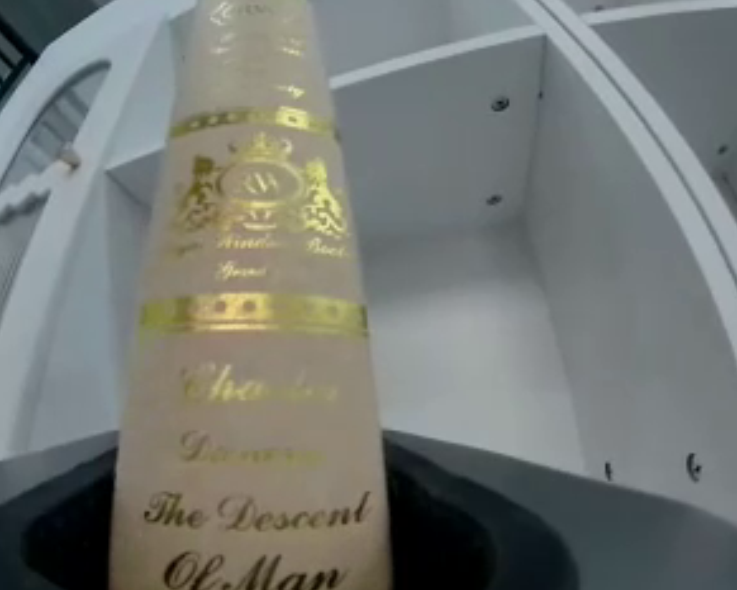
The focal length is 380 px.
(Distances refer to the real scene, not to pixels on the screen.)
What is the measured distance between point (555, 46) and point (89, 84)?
1.868ft

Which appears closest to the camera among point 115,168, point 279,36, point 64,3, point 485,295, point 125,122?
point 279,36

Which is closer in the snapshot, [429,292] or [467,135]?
[467,135]

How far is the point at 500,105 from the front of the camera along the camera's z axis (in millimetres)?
295

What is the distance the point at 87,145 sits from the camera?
11.66 inches

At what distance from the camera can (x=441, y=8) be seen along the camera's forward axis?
47.9 cm

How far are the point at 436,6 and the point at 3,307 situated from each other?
661mm

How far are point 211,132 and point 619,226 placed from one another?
249mm

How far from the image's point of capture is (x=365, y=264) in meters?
0.472

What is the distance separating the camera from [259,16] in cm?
10.2

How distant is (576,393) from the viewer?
1.174 feet

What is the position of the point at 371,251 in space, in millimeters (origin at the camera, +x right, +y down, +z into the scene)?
(4, -52, 474)

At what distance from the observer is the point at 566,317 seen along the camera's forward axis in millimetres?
362

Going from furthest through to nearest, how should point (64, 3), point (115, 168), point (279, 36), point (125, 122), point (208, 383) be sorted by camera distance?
point (64, 3) > point (125, 122) > point (115, 168) > point (279, 36) > point (208, 383)

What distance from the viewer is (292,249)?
0.078 m

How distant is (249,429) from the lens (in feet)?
0.211

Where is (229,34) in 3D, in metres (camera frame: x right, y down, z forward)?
(-0.040, -0.081, 0.097)

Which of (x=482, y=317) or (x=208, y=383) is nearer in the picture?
(x=208, y=383)

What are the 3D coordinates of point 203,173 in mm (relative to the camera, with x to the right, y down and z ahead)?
(-37, -28, 79)

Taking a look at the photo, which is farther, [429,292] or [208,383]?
[429,292]

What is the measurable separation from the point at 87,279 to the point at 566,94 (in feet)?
1.302

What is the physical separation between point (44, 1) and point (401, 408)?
4.163m

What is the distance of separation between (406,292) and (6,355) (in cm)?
39.4
